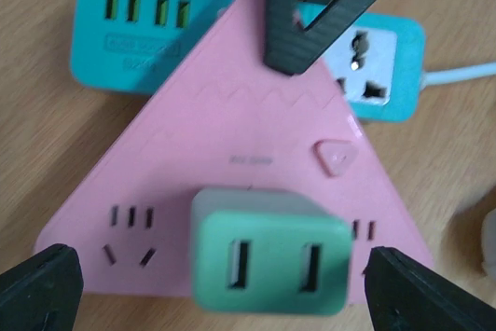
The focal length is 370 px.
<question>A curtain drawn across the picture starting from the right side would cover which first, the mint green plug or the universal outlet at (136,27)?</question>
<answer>the mint green plug</answer>
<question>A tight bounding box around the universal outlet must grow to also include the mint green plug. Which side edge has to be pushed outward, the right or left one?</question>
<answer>right</answer>
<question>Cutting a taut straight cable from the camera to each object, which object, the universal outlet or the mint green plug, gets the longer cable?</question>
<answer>the universal outlet</answer>
